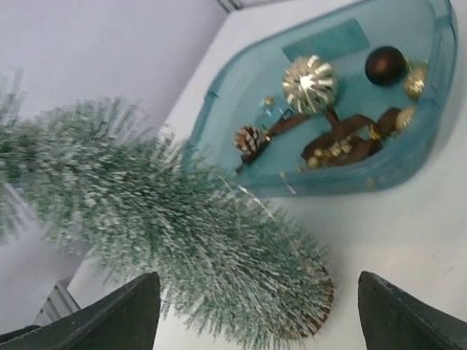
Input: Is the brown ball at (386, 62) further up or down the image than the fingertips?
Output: Up.
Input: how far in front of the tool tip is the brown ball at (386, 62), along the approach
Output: 384mm.
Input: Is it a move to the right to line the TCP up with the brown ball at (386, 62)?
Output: yes
